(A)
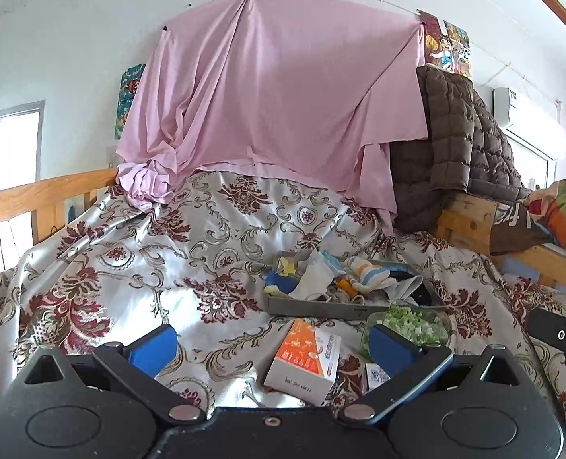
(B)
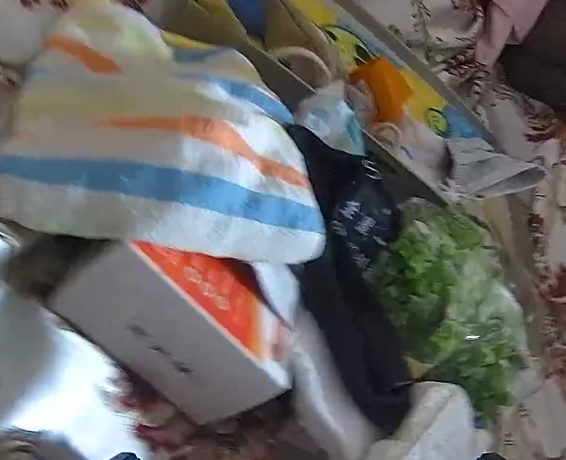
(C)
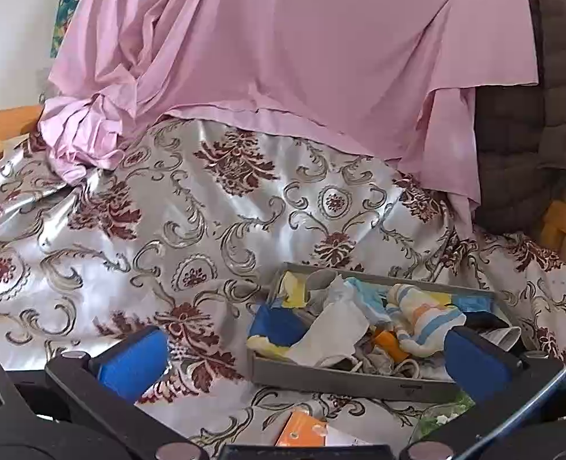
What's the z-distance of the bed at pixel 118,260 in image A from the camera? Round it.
Approximately 17 inches.
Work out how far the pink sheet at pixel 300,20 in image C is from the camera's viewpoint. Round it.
Around 42 inches.
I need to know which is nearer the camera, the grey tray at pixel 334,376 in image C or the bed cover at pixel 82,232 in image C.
I'd say the grey tray.
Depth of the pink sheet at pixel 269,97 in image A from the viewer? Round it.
I'd estimate 47 inches.
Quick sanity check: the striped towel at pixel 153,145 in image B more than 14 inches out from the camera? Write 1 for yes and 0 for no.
0
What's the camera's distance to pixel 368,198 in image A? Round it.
The depth is 40 inches.
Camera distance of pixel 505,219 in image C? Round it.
Around 34 inches.
